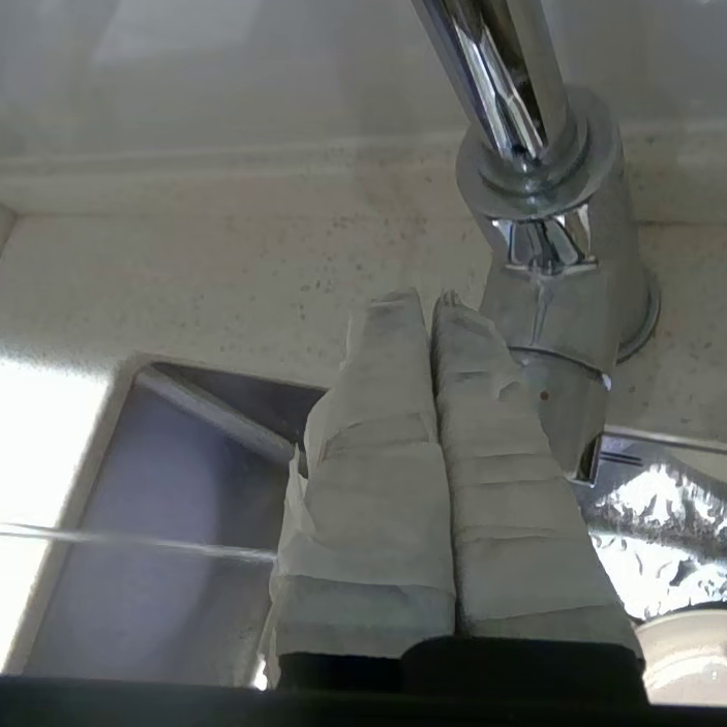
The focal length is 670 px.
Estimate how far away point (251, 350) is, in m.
0.352
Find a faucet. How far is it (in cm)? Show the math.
Position in the image: (569, 304)
Edge pixels: (484, 234), (629, 198)
Apparent size = √((629 - 484)² + (234 - 198)²) = 149 px
Actual size ≈ 4.3 cm
Distance from the camera = focal length × actual size / apparent size = 670 × 4.3 / 149 = 19.3 cm
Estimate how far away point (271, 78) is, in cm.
29.0
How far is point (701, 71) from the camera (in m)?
0.215
